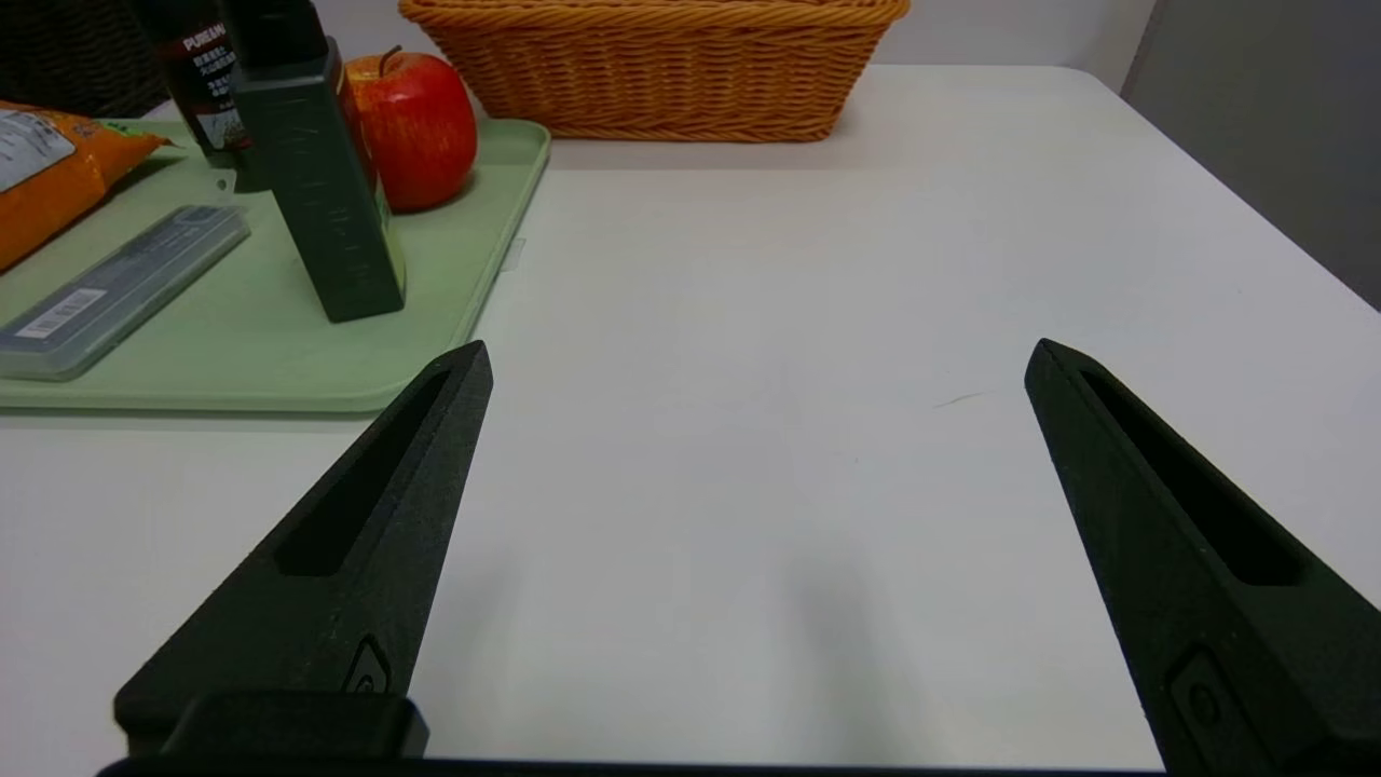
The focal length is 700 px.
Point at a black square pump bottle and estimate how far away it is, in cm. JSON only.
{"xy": [299, 114], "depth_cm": 25.0}
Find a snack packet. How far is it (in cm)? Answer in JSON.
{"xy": [69, 154], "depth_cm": 37.2}
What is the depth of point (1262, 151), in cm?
64.9
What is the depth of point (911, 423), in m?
0.261
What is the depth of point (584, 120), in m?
0.448
